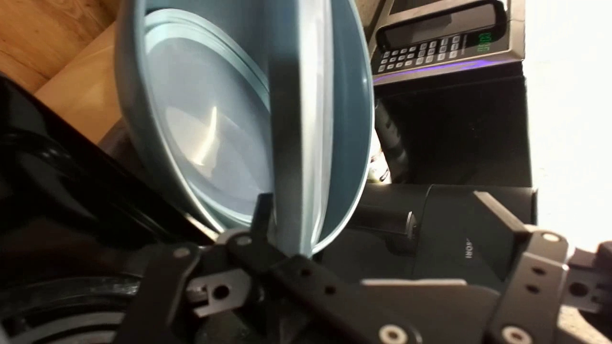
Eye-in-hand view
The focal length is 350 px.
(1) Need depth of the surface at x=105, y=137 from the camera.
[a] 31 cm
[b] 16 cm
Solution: a
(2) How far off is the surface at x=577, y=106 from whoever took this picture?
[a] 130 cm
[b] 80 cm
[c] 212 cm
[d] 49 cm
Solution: b
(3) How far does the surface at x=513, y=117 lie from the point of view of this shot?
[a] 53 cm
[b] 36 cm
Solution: a
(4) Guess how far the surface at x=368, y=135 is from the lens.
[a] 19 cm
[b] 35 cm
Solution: b
